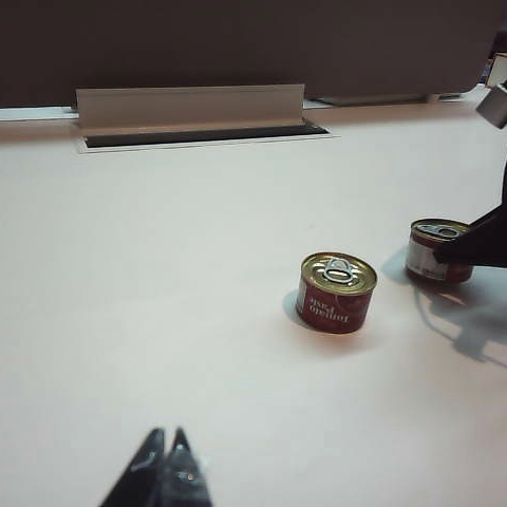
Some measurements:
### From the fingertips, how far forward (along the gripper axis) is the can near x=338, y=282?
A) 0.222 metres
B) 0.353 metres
A) 0.222 metres

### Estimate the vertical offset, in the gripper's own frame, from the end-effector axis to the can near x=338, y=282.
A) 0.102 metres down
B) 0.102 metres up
A) 0.102 metres down

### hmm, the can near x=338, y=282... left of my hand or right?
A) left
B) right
B) right

